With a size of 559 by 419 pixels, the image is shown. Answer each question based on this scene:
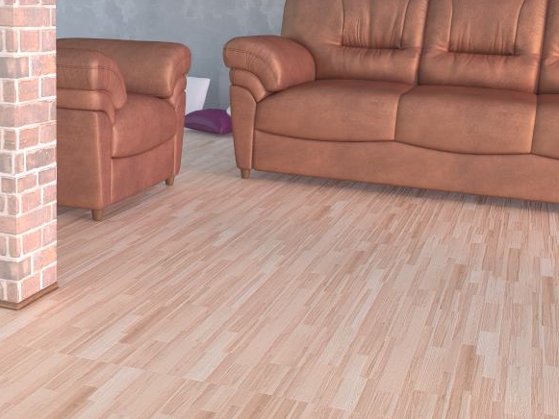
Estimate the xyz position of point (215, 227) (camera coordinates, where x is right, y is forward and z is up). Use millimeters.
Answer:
(-238, 3129, -65)

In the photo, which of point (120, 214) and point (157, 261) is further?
point (120, 214)

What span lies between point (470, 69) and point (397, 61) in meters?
0.35

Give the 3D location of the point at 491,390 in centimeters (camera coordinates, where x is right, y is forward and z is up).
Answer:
(46, 192, -40)

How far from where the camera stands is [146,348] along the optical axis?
6.60 feet

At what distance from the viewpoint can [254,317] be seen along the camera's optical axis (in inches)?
89.0

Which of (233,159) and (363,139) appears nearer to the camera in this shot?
(363,139)

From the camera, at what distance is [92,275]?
2508mm

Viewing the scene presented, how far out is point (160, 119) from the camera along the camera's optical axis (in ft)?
11.3

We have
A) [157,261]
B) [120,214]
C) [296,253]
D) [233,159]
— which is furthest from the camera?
[233,159]

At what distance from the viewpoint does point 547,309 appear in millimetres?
2477

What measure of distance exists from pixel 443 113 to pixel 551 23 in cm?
92

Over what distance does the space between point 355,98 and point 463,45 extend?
0.83 metres

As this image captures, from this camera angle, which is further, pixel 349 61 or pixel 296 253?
pixel 349 61

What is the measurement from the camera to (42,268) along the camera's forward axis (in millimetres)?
2292

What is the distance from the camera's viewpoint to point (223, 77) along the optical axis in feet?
18.2

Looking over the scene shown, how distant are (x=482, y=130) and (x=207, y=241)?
53.8 inches

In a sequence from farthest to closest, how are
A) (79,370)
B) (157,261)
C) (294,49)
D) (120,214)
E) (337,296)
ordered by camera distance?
1. (294,49)
2. (120,214)
3. (157,261)
4. (337,296)
5. (79,370)

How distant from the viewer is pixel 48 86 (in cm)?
221

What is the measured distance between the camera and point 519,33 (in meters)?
4.19

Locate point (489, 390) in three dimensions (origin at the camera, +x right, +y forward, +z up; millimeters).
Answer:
(460, 1924, -400)

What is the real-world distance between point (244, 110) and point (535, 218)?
134 centimetres

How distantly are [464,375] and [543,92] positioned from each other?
2.48 meters
